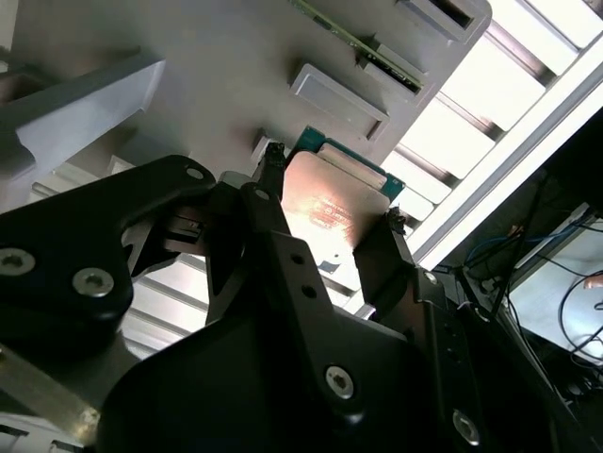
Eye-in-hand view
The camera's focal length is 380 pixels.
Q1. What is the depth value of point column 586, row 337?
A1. 1.364 m

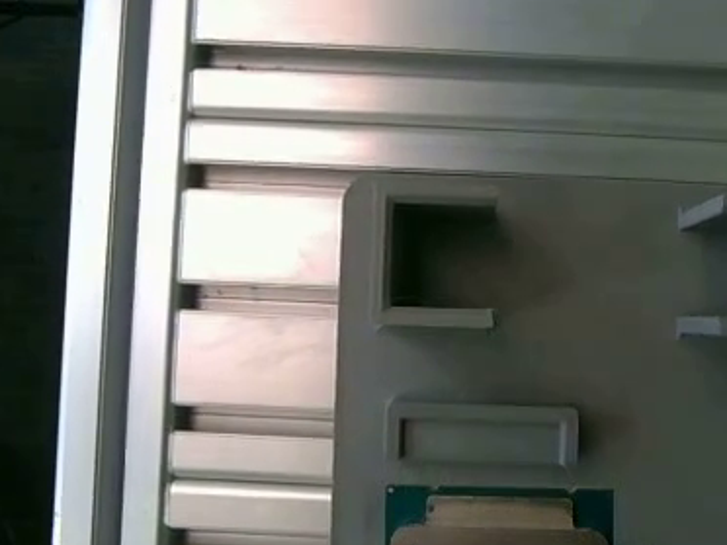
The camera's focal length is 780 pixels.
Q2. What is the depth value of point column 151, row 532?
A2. 0.261 m

